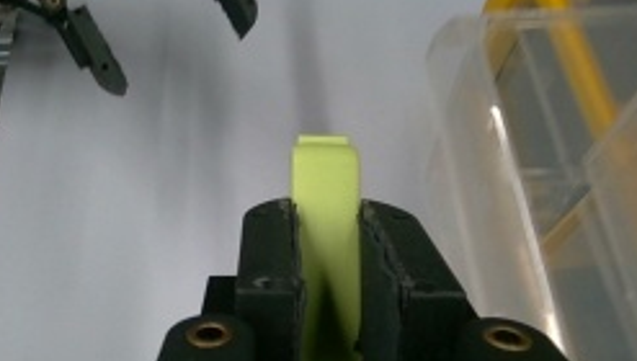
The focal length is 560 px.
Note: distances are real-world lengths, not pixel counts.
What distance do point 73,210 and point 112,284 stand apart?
57 millimetres

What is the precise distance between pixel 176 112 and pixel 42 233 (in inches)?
4.69

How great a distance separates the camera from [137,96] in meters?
0.38

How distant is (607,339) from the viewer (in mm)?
254

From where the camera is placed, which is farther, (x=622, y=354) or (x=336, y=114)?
(x=336, y=114)

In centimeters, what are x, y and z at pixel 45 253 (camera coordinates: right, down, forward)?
(-16.2, 4.3, 31.7)

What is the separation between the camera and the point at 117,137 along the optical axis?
365 mm

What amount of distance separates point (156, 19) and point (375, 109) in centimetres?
18.1

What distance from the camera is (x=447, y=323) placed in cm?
7.3

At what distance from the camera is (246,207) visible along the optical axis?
34.8cm

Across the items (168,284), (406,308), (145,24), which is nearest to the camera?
(406,308)

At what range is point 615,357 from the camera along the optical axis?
247mm

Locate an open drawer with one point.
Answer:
(615,192)

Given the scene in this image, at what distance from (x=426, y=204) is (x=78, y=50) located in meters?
0.23

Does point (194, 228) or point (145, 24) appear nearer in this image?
point (194, 228)

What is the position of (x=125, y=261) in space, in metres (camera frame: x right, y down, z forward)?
(-0.114, 0.048, 0.320)

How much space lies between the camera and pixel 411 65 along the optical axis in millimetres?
426

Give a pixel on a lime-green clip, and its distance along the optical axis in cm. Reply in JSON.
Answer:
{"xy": [326, 282], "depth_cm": 9.7}

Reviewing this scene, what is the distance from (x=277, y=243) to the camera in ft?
0.28
